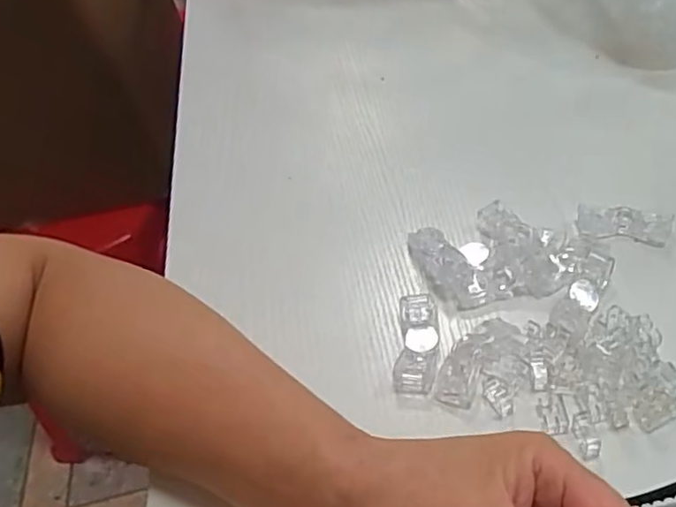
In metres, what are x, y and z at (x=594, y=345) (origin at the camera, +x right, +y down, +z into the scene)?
(0.120, 0.043, 0.294)

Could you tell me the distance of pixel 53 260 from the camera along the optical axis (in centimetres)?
32.7

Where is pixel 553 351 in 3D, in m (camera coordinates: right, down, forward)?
(0.101, 0.046, 0.298)

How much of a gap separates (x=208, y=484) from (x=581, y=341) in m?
0.17

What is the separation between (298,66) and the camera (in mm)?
571

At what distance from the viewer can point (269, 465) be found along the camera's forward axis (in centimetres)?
23.7

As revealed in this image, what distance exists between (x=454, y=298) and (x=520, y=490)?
159mm

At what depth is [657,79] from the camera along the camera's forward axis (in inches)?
18.40

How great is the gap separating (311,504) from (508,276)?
0.16m

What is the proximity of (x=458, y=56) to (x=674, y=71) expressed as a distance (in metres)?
0.17

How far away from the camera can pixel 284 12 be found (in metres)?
0.64

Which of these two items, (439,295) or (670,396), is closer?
(670,396)

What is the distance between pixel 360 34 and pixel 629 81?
0.23m

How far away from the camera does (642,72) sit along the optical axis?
473mm

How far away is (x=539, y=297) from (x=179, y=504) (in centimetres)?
19.3

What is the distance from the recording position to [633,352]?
0.940 ft

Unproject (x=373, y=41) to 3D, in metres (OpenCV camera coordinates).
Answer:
(0.033, -0.181, 0.576)

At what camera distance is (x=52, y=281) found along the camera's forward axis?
31.5 cm

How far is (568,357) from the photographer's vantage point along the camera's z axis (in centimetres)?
29.6
